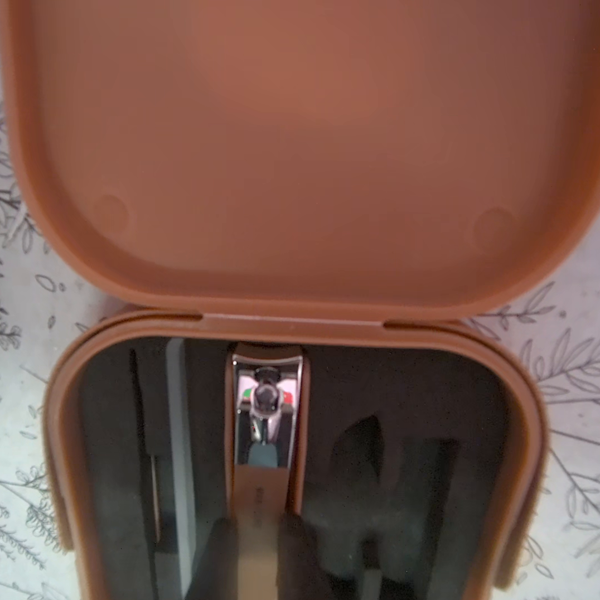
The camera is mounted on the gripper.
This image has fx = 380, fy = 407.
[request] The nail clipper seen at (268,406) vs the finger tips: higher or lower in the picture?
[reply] higher
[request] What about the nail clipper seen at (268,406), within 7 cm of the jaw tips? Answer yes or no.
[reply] yes
